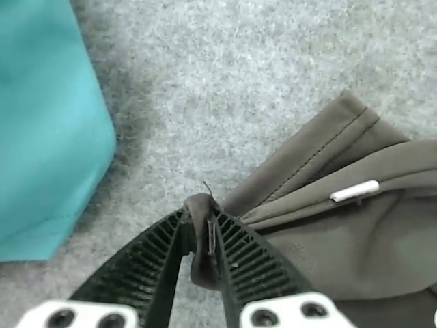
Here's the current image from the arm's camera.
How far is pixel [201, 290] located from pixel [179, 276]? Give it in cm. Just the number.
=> 1.1
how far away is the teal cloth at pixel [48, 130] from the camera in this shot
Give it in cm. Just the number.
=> 9.8
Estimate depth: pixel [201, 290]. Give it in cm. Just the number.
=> 13.1
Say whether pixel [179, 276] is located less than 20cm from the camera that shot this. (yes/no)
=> Yes.
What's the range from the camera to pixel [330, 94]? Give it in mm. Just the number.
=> 142
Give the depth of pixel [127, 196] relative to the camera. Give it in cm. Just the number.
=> 13.4
